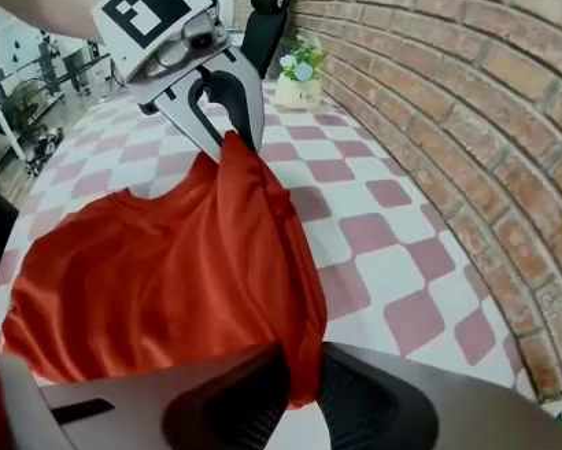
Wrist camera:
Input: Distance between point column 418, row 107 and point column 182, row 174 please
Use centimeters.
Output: 44.8 cm
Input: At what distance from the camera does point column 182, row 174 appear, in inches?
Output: 13.1 in
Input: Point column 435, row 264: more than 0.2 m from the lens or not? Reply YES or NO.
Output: YES
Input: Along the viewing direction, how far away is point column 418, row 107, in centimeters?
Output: 32.4 cm
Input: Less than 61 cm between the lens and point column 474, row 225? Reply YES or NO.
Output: YES
